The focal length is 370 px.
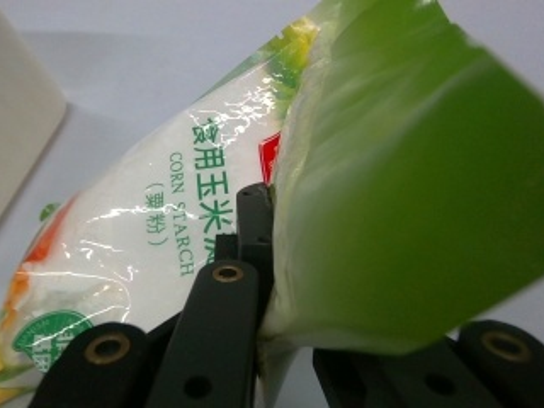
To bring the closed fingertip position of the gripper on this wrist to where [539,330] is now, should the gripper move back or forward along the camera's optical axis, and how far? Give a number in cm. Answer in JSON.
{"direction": "forward", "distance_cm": 3.7}

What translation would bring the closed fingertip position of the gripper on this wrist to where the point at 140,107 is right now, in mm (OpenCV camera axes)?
(-92, -73, 137)

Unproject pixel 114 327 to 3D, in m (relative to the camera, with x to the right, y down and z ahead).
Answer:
(-0.026, 0.020, 0.059)

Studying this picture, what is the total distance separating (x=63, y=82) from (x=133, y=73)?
6.4cm

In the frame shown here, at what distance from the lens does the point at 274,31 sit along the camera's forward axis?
0.257 meters

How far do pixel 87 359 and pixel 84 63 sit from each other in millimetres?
298

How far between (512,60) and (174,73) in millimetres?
208

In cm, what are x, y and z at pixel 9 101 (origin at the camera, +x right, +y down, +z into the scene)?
(-15.5, -6.1, 20.7)

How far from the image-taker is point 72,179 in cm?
22.9

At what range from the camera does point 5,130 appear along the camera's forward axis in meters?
0.209

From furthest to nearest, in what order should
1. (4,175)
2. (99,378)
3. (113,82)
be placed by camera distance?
(113,82), (4,175), (99,378)

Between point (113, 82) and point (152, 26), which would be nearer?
point (113, 82)

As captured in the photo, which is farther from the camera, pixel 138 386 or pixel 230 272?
pixel 230 272

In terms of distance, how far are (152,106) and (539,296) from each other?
23.5 cm

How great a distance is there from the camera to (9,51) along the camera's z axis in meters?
0.199

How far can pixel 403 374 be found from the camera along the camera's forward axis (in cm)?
5.4

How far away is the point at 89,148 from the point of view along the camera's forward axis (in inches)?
9.45

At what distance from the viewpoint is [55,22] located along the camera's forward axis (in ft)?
1.071

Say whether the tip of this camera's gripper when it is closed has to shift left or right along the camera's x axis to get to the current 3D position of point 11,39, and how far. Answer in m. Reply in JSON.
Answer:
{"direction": "left", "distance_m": 0.149}

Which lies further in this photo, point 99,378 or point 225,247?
point 225,247

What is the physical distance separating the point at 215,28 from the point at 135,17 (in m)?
0.082

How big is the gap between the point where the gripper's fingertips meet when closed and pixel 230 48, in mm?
190

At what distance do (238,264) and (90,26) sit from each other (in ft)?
1.069

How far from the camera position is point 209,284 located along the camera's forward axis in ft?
0.230

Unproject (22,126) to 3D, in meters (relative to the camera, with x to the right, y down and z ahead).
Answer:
(-0.156, -0.049, 0.221)

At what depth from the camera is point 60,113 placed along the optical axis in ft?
0.813

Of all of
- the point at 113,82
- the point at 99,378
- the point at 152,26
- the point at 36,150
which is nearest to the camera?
the point at 99,378
